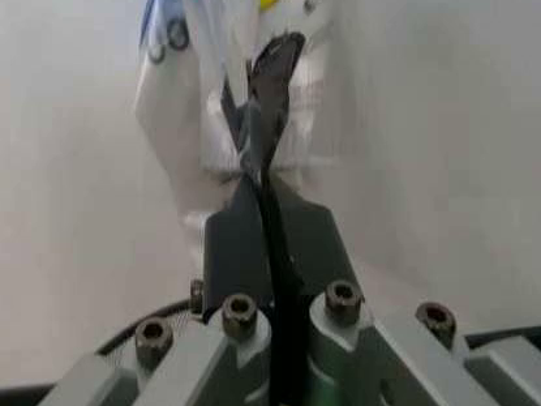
Depth of the surface at x=129, y=85 from the viewer? Reply in plain English. Answer: The distance between the lens and the surface at x=129, y=85 is 55.5 centimeters.
Depth of the surface at x=510, y=213 from the viewer? Reply in plain English. Answer: The distance between the lens and the surface at x=510, y=213 is 55.1 centimeters.
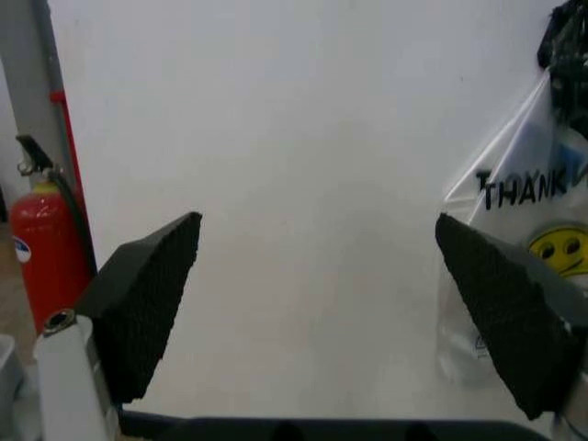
Depth of the wall at x=318, y=225 from the viewer? Reply in plain English. Answer: The distance between the lens and the wall at x=318, y=225 is 50.3 centimeters.
Depth of the yellow smiley at x=561, y=250 from the viewer? Reply in plain English. Answer: The distance between the lens and the yellow smiley at x=561, y=250 is 43.9 centimeters.
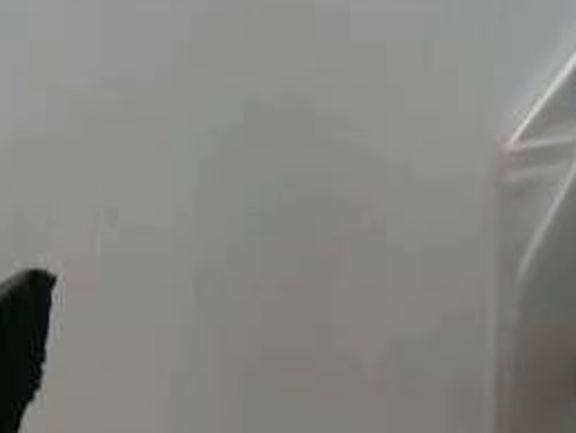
Depth of the wall at x=336, y=302 from the viewer? Reply in plain English. Answer: The distance between the lens and the wall at x=336, y=302 is 48.2 centimeters.
Depth of the surface at x=130, y=45 from the viewer? Reply in plain English. Answer: The distance between the lens and the surface at x=130, y=45 is 45.6 centimeters.
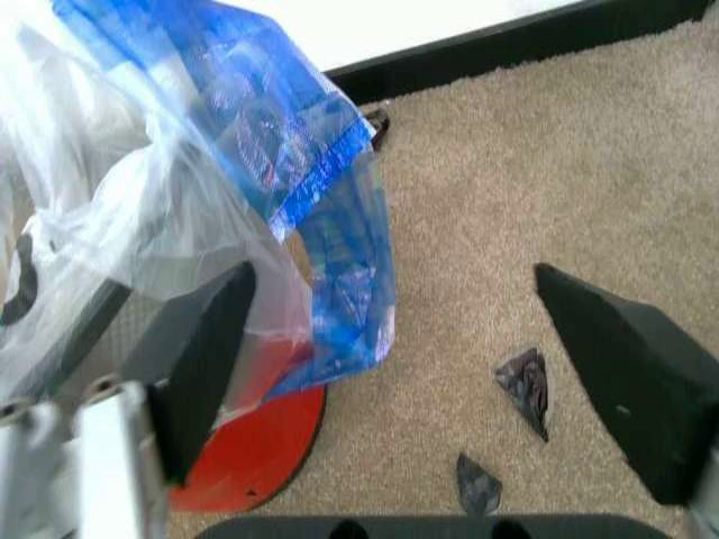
Depth of the surface at x=629, y=139 from the viewer? Reply in plain English. Answer: The distance between the lens and the surface at x=629, y=139 is 40.4 centimeters.
Depth of the surface at x=613, y=484 from the viewer? Reply in plain English. Answer: The distance between the lens and the surface at x=613, y=484 is 28.6 centimeters.
